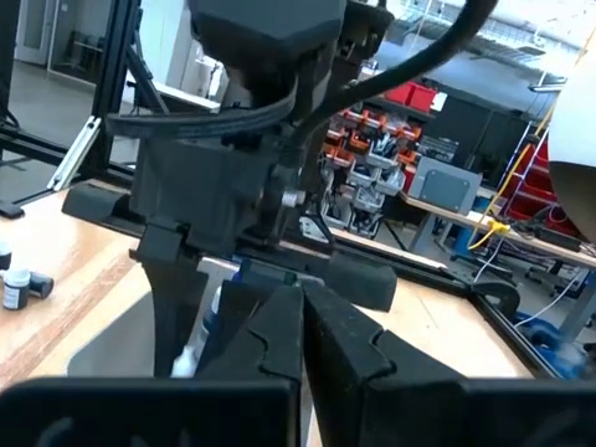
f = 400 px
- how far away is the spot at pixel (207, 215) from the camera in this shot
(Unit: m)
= 0.156
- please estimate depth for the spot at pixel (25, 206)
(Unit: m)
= 0.506
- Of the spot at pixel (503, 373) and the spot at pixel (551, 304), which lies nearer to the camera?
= spot at pixel (503, 373)
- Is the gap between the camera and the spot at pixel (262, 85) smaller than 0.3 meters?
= Yes.
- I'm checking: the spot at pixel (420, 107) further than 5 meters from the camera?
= No.
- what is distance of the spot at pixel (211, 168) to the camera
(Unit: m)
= 0.153
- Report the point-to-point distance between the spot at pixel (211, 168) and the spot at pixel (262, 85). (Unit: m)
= 0.042
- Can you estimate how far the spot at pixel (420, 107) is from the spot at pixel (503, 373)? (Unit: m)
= 1.901
